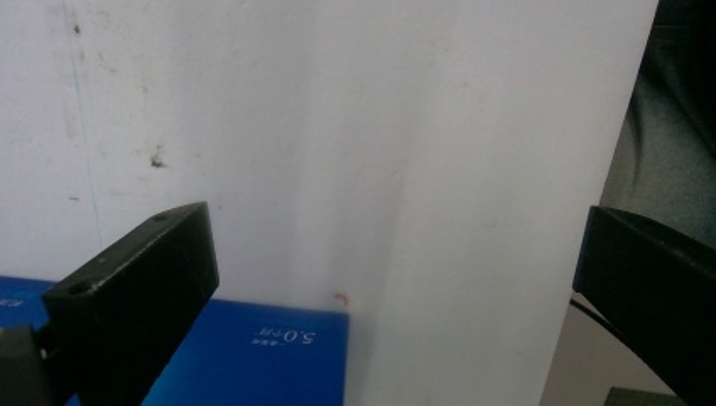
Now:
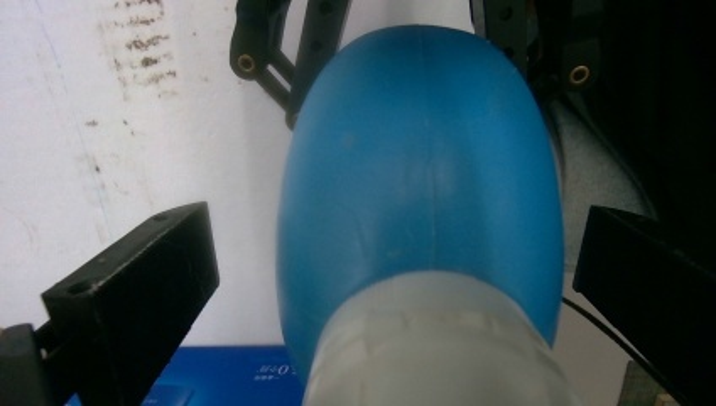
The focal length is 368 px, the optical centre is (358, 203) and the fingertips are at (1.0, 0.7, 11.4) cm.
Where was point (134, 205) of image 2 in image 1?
[121, 90]
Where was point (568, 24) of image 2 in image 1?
out of view
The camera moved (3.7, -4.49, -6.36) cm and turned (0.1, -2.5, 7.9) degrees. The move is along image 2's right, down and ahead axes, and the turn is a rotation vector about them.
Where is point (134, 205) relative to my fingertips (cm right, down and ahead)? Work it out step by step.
Same point in image 1: (121, 90)
Lens distortion: small
With the camera's turn undone = (121, 90) rotated by (-0.1, 2.5, -7.9) degrees = (130, 125)
Parallax in y = 125 − 205 = -80 px
Pixels from centre = 125 − 203 = -78 px
Depth = (focal length × move down − pixels from centre × move ahead) / parallax = (368 × (-4.49) − (-78) × (-6.36)) / (-80) = (-1652.32 − 496.08) / (-80) = -2148.4 / (-80) = 26.9 cm
Right of the camera = (x − centre x) × depth / focal length = (134 − 358) × 26.9 / 368 = -16.4 cm
Down from the camera = (y − centre y) × depth / focal length = (205 − 203) × 26.9 / 368 = 0.1 cm
Offset = (right, down, depth) − fingertips = (-16.4, 0.1, 26.9) − (1.0, 0.7, 11.4) = (-17.4, -0.6, 15.5) cm
Between the fingers? no
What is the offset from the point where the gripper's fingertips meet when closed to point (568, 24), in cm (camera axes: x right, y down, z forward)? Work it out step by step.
Same point in image 1: out of view, so can't triangulate
Depth by eye ≈ 9.6 cm
Right of the camera = (x − centre x) × depth / focal length = (568 − 358) × 9.6 / 368 = 5.5 cm
Down from the camera = (y − centre y) × depth / focal length = (24 − 203) × 9.6 / 368 = -4.7 cm
Offset = (right, down, depth) − fingertips = (5.5, -4.7, 9.6) − (1.0, 0.7, 11.4) = (4.5, -5.4, -1.8) cm
Between the fingers? no
